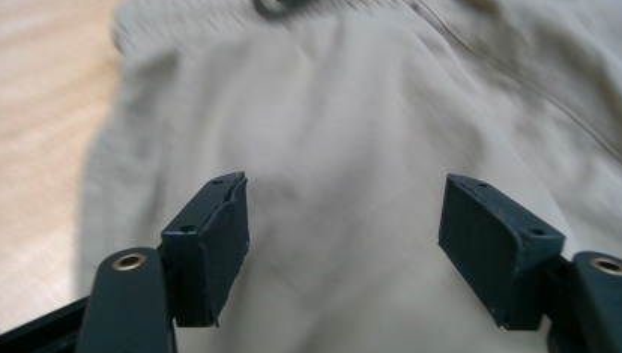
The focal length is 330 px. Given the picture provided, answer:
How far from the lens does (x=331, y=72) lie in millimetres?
182

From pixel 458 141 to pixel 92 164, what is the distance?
17.6cm

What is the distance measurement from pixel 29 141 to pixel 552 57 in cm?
28.2

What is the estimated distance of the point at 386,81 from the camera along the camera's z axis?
18.0cm

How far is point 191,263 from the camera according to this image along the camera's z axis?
0.067 m

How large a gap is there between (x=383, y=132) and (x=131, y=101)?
0.131 m

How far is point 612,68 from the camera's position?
175 mm

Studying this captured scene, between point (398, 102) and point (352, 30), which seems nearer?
point (398, 102)

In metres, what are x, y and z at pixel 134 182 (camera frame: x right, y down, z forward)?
(-0.076, 0.003, 0.141)

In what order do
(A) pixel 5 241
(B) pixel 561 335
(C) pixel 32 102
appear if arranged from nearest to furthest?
(B) pixel 561 335
(A) pixel 5 241
(C) pixel 32 102

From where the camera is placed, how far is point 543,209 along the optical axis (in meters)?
0.137

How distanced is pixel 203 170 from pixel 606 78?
215 millimetres

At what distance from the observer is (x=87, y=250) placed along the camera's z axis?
0.425ft

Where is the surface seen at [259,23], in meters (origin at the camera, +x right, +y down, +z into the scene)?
(-0.032, -0.095, 0.202)

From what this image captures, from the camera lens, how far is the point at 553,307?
0.211 feet

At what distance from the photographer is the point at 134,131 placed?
162 mm

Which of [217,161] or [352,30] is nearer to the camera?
[217,161]

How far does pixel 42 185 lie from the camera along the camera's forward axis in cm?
14.4

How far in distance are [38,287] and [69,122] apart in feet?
0.268

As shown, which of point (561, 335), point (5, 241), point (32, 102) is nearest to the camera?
point (561, 335)

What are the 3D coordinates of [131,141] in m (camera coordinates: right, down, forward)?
(-0.087, -0.017, 0.158)

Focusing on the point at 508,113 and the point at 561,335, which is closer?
the point at 561,335

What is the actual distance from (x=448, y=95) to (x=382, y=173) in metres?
0.066
